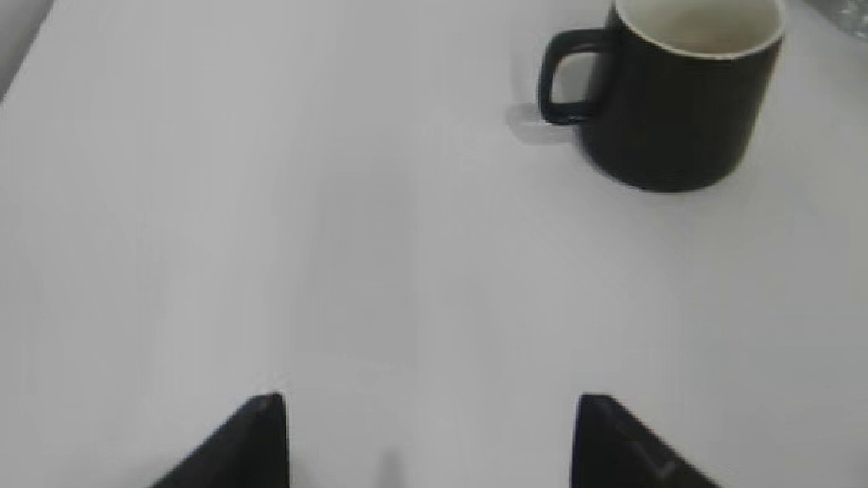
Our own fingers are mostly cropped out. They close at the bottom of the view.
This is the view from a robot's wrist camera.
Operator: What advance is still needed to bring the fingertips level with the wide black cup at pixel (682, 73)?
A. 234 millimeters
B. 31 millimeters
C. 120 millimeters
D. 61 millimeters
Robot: A. 234 millimeters
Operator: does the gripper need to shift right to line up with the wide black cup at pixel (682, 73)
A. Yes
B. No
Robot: A. Yes
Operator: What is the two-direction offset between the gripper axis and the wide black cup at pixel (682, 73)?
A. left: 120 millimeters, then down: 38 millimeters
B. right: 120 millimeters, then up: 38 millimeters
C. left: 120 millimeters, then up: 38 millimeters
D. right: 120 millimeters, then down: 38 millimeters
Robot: B. right: 120 millimeters, then up: 38 millimeters
